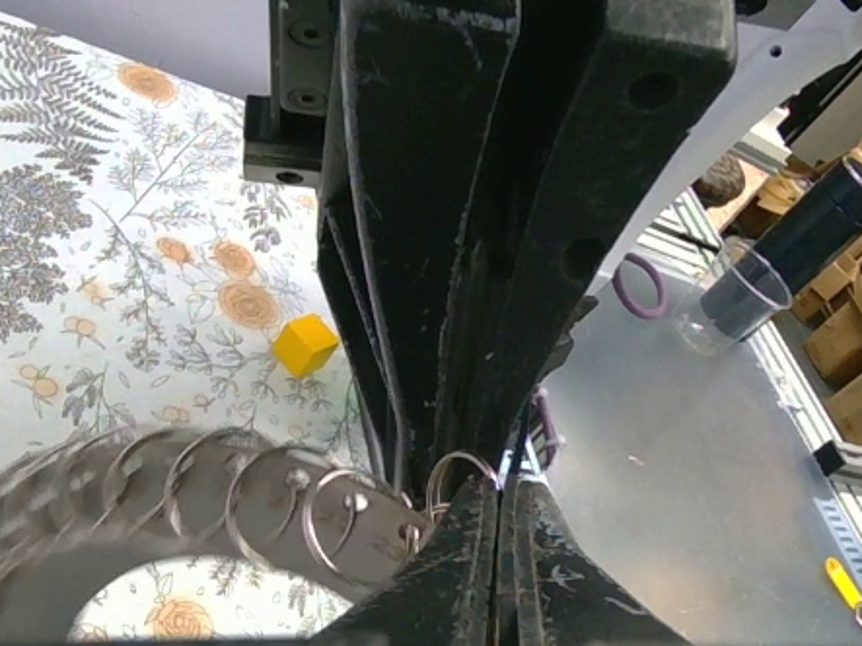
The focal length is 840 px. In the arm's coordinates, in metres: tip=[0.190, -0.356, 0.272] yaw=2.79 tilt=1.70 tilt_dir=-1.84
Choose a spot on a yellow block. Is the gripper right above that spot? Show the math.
Yellow block: pixel (304, 345)
Where the gripper would land: below the picture
Gap right in the picture ≈ -0.004 m
Gap up in the picture ≈ 0.293 m
Picture right, in the arm's axes = (cos(yaw), sin(yaw)) = (cos(2.79), sin(2.79)) = (-0.939, 0.344)
Picture up, in the arm's axes = (-sin(yaw), cos(yaw)) = (-0.344, -0.939)
Move = gap right × picture right + gap up × picture up = -0.004 × (-0.939, 0.344) + 0.293 × (-0.344, -0.939) = (-0.097, -0.277) m
Target = tip + move = (0.190, -0.356) + (-0.097, -0.277) = (0.093, -0.633) m
Length of the move = √((-0.097)² + (-0.277)²) = 0.293 m
Lined up (within 0.02 m)? 0.293 ≥ 0.02, so no
